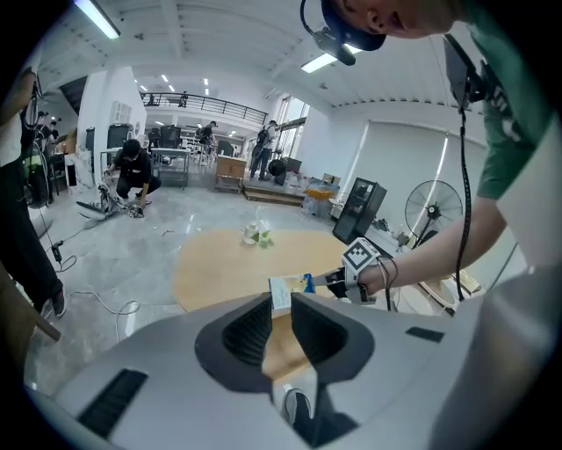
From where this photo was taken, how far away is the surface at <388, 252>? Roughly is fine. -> Looks like 2.0 m.
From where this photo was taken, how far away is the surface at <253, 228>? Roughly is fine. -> Looks like 0.6 m.
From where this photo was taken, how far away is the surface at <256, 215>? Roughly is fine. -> Looks like 2.2 m.
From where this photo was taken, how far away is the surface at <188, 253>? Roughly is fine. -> Looks like 0.5 m.
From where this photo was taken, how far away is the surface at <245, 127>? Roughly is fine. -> Looks like 5.4 m.
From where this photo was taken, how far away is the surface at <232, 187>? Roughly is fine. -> Looks like 2.9 m.
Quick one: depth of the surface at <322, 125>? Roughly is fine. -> I'd estimate 3.3 m.
